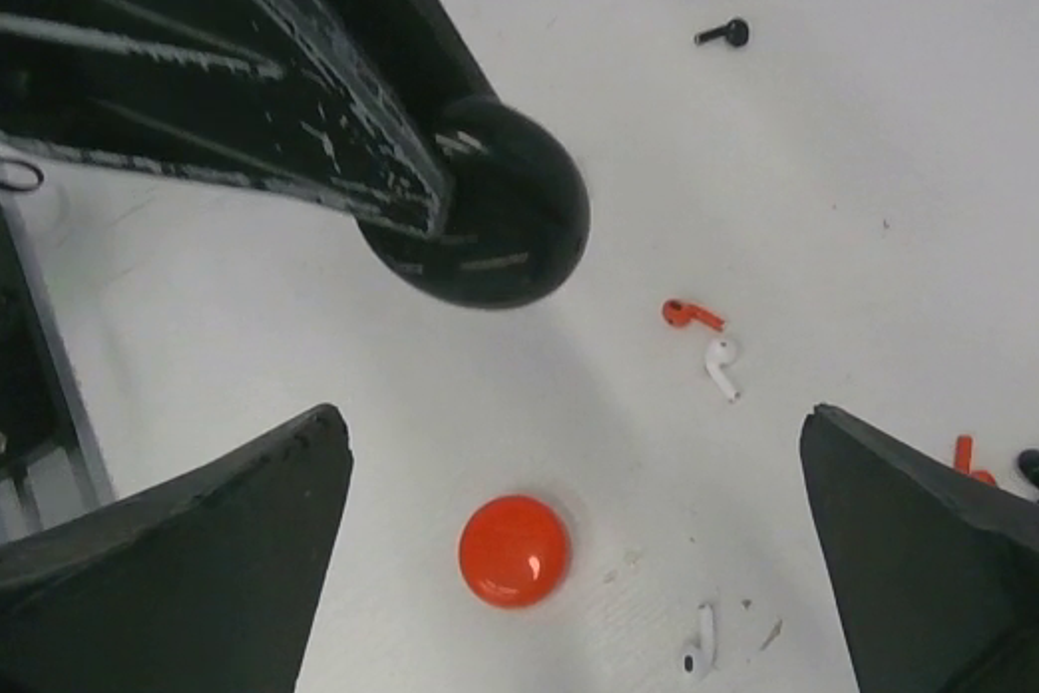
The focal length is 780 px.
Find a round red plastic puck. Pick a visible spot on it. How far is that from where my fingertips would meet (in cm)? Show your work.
Where the fingertips would meet: pixel (576, 420), depth ≈ 14.9 cm
Round red plastic puck: pixel (516, 550), depth ≈ 34.0 cm
Forward = object depth − fingertip depth = 34.0 − 14.9 = 19.1 cm
Right of the fingertips ≈ -2.8 cm
Down from the fingertips ≈ 8.0 cm
Straight-line distance = √(forward² + right² + down²) = √(19.1² + (-2.8)² + 8.0²) = 20.9 cm
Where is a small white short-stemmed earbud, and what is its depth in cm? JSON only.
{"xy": [705, 646], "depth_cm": 32.9}
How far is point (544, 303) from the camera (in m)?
0.411
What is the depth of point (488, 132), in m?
0.140
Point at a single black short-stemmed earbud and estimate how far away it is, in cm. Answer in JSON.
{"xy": [725, 36], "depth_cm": 47.4}
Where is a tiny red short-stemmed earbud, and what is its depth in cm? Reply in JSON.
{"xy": [691, 315], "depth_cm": 39.3}
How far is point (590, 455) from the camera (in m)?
0.373
